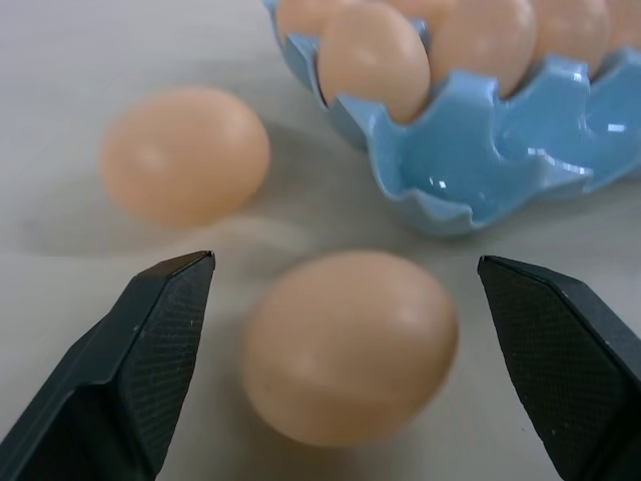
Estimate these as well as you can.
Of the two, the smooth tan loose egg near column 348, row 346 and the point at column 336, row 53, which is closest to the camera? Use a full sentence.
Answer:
When the smooth tan loose egg near column 348, row 346 and the point at column 336, row 53 are compared by distance to the camera, the closer is the smooth tan loose egg near column 348, row 346.
